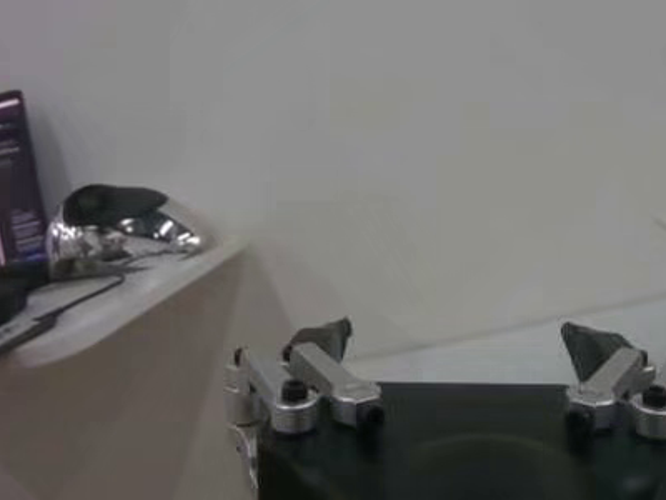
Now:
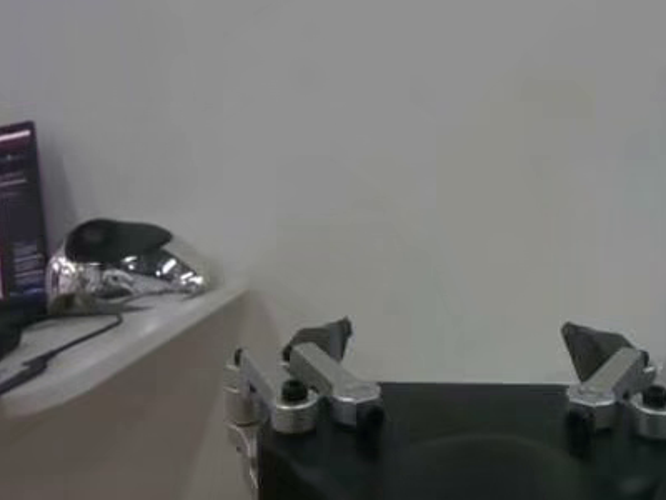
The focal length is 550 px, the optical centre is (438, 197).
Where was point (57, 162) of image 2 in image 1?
[48, 130]
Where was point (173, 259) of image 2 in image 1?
[170, 220]
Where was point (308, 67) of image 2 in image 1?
[293, 27]
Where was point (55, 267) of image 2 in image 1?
[54, 233]
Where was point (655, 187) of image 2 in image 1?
[636, 136]
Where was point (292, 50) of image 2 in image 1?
[275, 10]
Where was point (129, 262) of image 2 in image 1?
[126, 225]
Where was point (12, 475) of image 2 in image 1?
[28, 433]
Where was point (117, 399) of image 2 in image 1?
[123, 358]
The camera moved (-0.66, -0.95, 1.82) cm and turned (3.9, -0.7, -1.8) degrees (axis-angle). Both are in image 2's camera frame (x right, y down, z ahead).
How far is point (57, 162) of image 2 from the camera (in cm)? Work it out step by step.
Match in image 1: (48, 130)
Lens distortion: small
Corrected for the turn = (48, 130) rotated by (-3.9, 0.7, 1.8) degrees = (62, 156)
Disparity in y = 156 - 162 = -6 px, too small to triangulate
Estimated depth ≈ 73.5 cm
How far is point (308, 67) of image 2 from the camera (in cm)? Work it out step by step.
Match in image 1: (293, 27)
Lens distortion: small
Corrected for the turn = (293, 27) rotated by (-3.9, 0.7, 1.8) degrees = (307, 63)
Disparity in y = 63 - 67 = -4 px, too small to triangulate
Estimated depth ≈ 69.8 cm
